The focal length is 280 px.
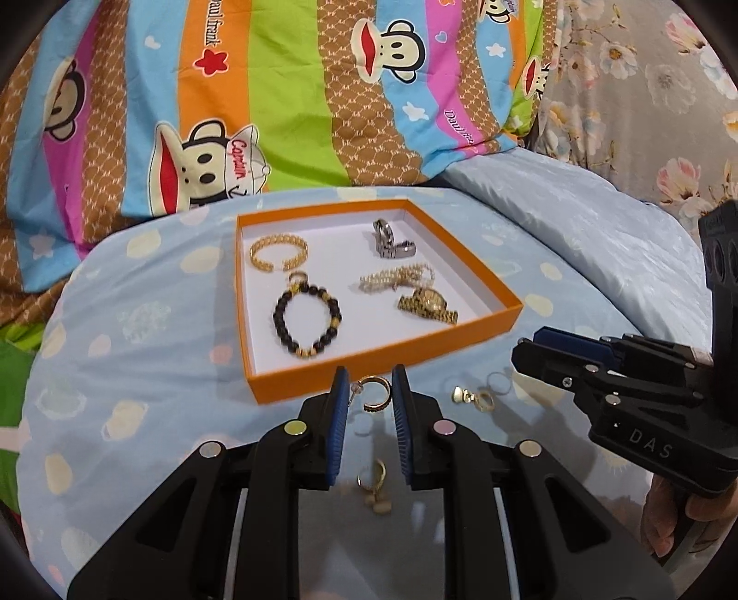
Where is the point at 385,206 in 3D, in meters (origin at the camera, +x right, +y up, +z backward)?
(0.020, 0.114, -0.334)

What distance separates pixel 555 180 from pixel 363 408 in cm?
76.2

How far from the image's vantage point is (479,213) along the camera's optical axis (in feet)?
1.369

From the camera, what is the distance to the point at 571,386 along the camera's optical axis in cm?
10.6

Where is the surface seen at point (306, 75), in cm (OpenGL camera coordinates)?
(-11.9, 42.6, -40.5)

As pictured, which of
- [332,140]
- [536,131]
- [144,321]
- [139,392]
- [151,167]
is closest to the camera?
[139,392]

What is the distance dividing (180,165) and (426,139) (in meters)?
0.461

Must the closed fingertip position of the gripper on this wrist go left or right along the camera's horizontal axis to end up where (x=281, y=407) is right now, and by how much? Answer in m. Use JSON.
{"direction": "left", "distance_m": 0.053}

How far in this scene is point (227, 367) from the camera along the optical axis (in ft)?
0.570

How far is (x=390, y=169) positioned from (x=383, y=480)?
480mm

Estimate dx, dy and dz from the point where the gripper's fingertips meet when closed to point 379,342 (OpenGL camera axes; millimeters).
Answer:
(8, 4, -75)

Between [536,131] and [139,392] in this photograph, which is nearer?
[139,392]

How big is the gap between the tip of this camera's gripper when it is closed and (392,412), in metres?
0.050

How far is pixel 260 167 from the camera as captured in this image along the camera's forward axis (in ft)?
1.391

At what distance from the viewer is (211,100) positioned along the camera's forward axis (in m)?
0.339

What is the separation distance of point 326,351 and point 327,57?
57.0 cm

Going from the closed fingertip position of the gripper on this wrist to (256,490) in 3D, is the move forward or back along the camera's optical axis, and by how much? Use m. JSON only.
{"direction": "back", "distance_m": 0.079}

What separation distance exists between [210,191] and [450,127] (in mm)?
545

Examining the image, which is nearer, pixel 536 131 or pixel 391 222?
pixel 391 222

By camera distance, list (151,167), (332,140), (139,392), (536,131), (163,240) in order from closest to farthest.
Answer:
(139,392), (163,240), (151,167), (332,140), (536,131)

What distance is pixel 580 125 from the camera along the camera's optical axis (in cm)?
73.3

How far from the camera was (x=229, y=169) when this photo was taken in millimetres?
385

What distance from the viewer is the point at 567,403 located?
170mm

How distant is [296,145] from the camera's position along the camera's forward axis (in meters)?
0.434

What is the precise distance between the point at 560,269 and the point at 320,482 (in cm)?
38.2

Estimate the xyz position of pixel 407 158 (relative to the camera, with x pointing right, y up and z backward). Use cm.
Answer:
(7.2, 26.0, -47.1)

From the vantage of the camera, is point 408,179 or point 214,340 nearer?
point 214,340
